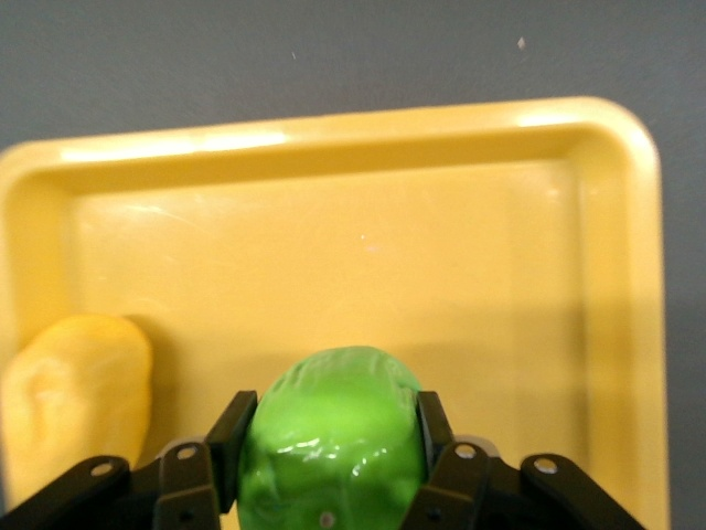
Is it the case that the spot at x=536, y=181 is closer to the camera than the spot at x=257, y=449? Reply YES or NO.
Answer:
NO
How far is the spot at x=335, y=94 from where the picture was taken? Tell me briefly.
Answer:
Roughly 23.8 cm.
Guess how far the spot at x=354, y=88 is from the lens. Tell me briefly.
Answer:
23.7 cm.
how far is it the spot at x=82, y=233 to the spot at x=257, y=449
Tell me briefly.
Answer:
Straight line: 19.5 cm.
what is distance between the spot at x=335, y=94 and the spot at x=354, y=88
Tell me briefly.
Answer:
Just about 1.1 cm.
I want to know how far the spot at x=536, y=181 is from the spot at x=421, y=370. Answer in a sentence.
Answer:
They're about 12.3 cm apart.
